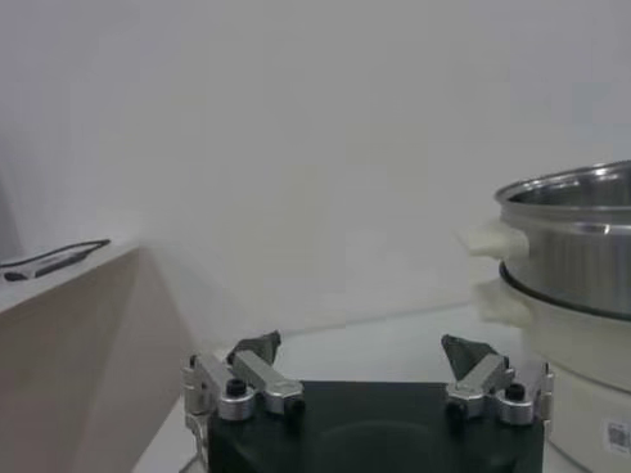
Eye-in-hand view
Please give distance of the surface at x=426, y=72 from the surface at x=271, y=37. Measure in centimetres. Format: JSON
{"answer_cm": 23.6}
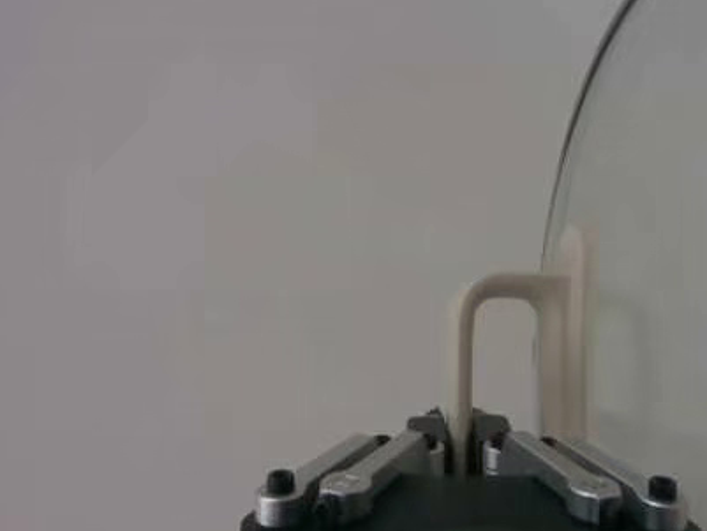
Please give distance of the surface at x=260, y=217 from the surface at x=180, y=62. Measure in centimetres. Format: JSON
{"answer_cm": 16.4}
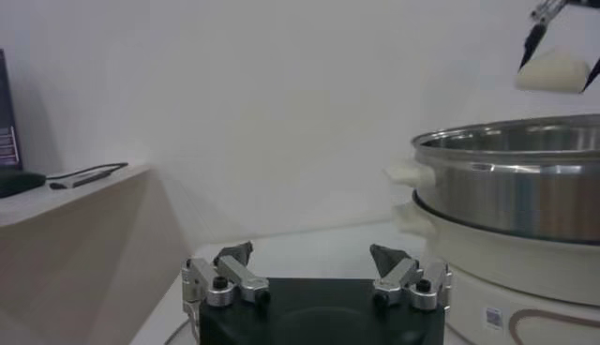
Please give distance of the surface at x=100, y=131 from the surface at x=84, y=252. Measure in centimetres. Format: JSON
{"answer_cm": 30.1}
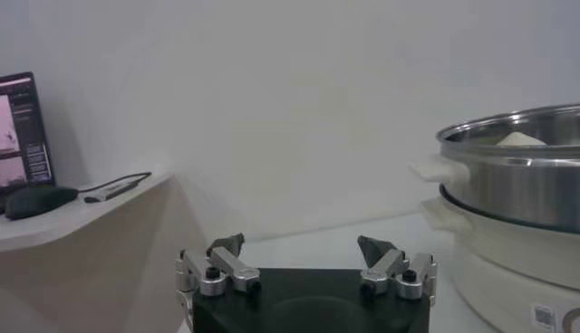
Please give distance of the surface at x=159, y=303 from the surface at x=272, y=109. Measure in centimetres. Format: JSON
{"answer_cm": 58.3}
